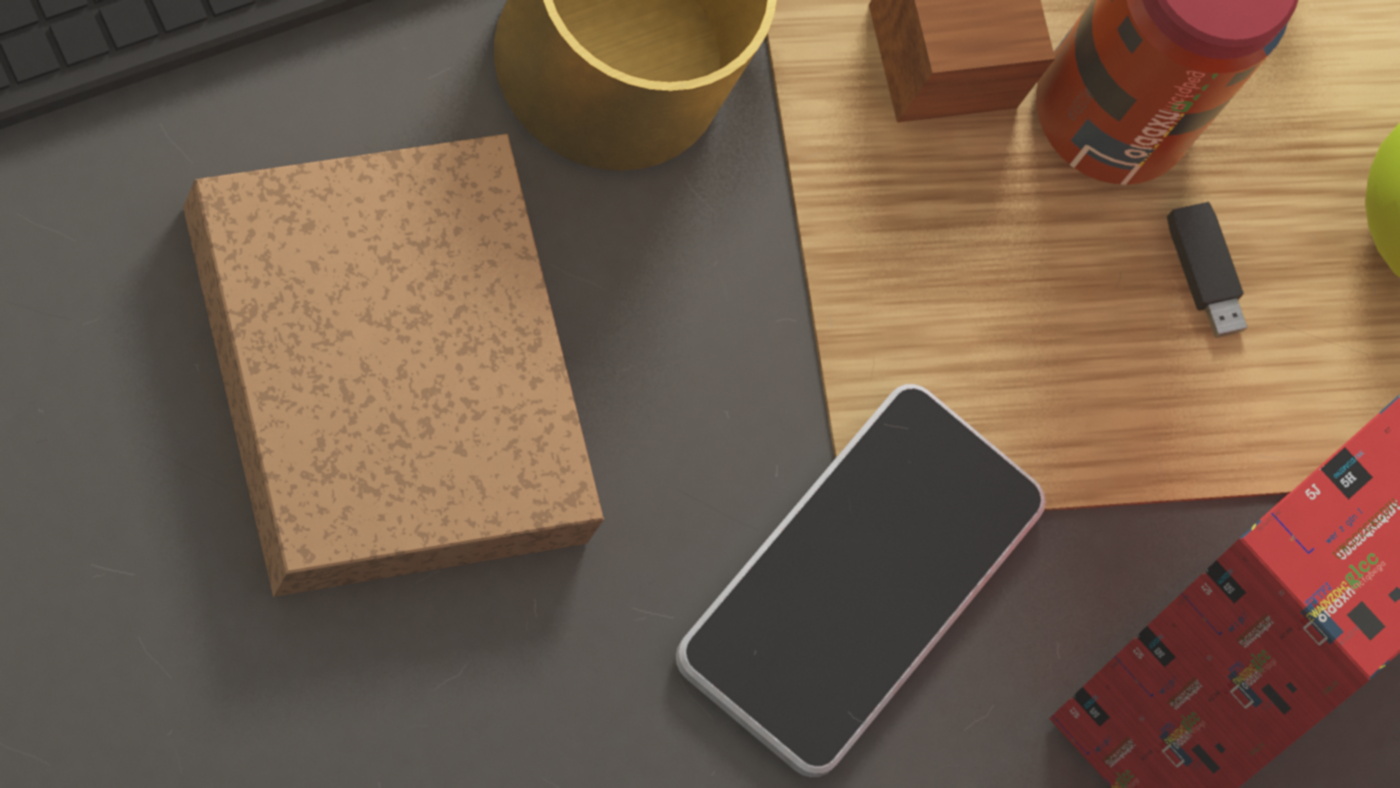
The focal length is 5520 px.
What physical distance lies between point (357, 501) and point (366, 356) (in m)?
0.053

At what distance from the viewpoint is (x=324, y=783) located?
1.893 metres

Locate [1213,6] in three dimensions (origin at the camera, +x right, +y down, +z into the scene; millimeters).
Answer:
(179, -135, 1923)

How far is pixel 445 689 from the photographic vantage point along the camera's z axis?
191.5 centimetres

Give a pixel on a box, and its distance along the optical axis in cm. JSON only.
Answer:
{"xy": [391, 364], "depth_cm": 192.0}

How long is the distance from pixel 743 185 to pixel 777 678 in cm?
19.0

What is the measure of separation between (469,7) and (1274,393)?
0.327m

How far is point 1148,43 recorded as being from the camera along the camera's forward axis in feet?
6.351

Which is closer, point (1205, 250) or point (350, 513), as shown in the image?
point (350, 513)

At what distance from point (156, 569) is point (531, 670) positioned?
0.135 metres

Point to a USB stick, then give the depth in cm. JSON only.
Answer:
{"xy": [1208, 267], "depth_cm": 202.8}

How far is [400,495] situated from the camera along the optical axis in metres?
1.904

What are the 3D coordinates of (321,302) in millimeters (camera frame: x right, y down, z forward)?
(-132, -32, 1921)

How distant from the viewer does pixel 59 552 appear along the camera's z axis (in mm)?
1898

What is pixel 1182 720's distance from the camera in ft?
6.179

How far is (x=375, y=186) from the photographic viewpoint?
1941mm

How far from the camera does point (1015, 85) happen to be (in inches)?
79.38
